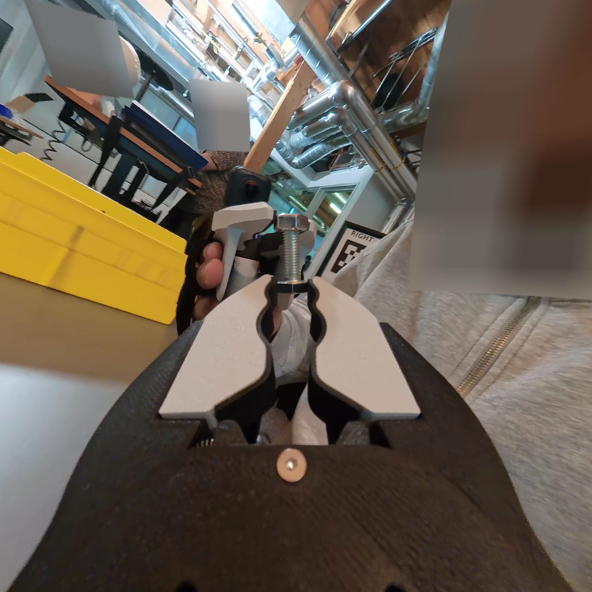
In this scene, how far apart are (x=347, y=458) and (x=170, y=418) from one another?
0.044 meters

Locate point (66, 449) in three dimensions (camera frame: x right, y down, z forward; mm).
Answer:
(-131, 87, 142)

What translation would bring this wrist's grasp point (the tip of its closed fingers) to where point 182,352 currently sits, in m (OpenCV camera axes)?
(-0.036, 0.028, -0.063)

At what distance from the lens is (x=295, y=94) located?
8.595 feet

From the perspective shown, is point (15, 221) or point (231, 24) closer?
point (15, 221)

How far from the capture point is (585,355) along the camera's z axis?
0.166 metres

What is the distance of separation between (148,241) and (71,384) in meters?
0.170

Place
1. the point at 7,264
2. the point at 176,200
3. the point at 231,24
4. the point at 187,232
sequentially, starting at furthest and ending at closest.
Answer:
1. the point at 176,200
2. the point at 231,24
3. the point at 187,232
4. the point at 7,264

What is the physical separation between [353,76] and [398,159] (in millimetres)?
1048

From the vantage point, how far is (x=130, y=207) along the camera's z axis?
2.271m

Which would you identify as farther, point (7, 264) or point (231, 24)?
point (231, 24)

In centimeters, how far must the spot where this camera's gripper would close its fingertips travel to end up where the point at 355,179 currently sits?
372.7

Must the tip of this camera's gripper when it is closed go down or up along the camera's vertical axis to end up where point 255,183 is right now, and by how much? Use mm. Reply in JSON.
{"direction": "up", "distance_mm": 107}

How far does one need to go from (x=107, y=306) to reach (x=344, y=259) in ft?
2.734

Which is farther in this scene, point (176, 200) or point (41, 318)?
point (176, 200)

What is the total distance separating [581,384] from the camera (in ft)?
0.523

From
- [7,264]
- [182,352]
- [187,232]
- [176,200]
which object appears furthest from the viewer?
[176,200]

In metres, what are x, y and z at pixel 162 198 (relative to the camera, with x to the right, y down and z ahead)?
(-0.773, -0.566, 1.437)

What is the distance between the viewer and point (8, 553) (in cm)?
9.8

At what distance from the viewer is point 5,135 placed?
2776mm

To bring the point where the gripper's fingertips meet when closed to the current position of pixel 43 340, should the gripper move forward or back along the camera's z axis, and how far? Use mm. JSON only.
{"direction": "forward", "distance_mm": 59}

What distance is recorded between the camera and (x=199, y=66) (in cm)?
361.1

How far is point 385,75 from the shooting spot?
279.1cm

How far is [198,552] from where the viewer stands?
4.0 cm

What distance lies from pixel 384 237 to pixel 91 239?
378 millimetres

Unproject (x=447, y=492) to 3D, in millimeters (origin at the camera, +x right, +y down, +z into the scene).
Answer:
(28, 36, 46)

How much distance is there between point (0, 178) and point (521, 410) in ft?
1.512
